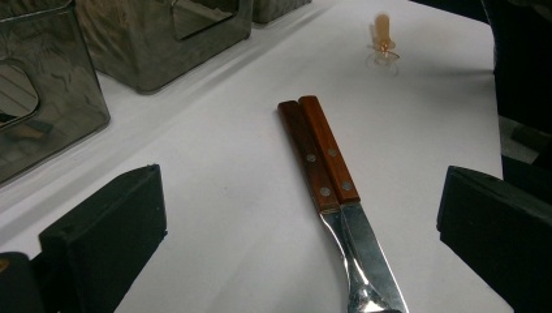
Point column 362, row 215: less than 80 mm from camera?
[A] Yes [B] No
B
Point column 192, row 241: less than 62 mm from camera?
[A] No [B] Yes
A
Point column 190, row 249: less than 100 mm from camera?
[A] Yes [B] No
B
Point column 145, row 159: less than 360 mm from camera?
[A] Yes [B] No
A
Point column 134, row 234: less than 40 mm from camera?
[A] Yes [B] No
B
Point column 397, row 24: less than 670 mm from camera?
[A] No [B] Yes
B
